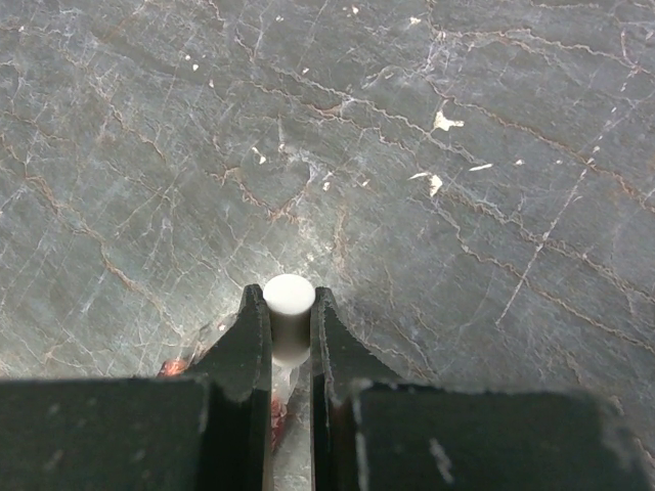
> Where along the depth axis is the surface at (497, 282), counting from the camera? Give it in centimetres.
The z-distance from the camera to the surface at (497, 282) is 16.0 centimetres.
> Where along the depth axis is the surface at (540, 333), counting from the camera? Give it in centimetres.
The z-distance from the camera to the surface at (540, 333) is 15.4 centimetres.
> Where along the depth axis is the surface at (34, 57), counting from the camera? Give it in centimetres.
The z-distance from the camera to the surface at (34, 57) is 23.2 centimetres.
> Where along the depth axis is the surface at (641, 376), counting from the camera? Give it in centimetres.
The z-distance from the camera to the surface at (641, 376) is 14.6 centimetres.
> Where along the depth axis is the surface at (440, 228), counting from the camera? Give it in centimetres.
The z-distance from the camera to the surface at (440, 228) is 16.7 centimetres.
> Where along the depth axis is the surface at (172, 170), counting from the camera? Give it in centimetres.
The z-distance from the camera to the surface at (172, 170) is 19.9 centimetres.
